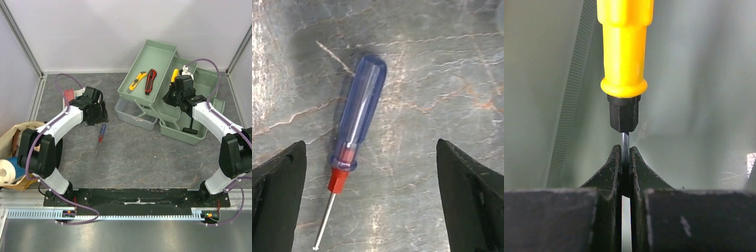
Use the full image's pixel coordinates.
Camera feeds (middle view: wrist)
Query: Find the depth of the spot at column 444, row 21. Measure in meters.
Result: I'd say 0.201 m.
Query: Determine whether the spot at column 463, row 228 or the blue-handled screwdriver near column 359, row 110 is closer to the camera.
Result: The spot at column 463, row 228 is closest.
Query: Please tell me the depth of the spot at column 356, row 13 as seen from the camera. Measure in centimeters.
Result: It's 18.8 cm away.
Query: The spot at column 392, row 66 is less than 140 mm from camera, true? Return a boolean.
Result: false
